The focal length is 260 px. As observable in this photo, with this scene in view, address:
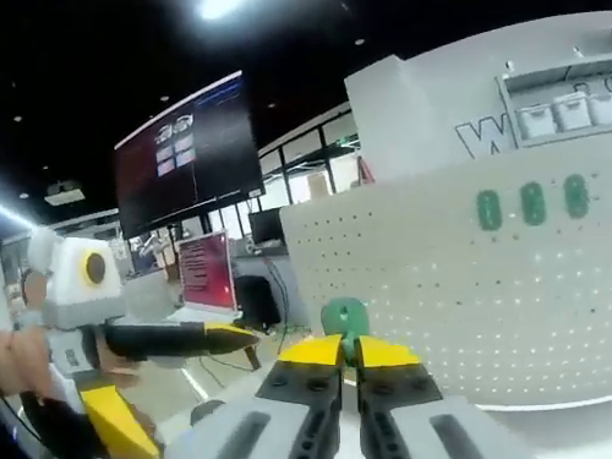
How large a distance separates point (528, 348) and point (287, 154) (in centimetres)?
505.9

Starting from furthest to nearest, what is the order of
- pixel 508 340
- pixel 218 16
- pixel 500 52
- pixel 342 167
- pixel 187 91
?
pixel 342 167 > pixel 187 91 > pixel 500 52 > pixel 218 16 > pixel 508 340

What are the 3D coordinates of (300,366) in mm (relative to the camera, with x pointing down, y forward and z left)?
(46, 79, 3)

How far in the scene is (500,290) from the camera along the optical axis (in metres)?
0.227

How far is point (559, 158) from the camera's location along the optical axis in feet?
0.495

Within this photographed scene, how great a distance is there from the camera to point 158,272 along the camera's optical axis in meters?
3.911

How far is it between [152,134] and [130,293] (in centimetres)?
375.4

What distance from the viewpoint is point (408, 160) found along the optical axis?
252.3cm

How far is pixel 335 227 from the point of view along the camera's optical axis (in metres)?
0.381

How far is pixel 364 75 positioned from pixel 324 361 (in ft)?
10.476

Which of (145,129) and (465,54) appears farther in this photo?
(465,54)

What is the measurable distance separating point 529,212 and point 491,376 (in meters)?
0.233

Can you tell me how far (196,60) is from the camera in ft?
6.320

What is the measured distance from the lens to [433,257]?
0.281 metres

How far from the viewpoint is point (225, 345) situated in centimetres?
20.8

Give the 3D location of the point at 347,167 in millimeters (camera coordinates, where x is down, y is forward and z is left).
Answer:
(-980, 3950, -633)

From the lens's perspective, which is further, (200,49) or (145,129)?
(200,49)

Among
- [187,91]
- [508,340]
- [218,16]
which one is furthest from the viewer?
[187,91]

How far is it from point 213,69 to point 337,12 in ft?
4.347

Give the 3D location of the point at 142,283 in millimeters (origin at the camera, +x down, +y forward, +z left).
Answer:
(896, 3572, 2707)

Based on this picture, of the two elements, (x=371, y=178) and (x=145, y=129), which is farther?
(x=371, y=178)

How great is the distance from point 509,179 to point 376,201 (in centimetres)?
16.8

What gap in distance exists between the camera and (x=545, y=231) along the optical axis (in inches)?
7.01
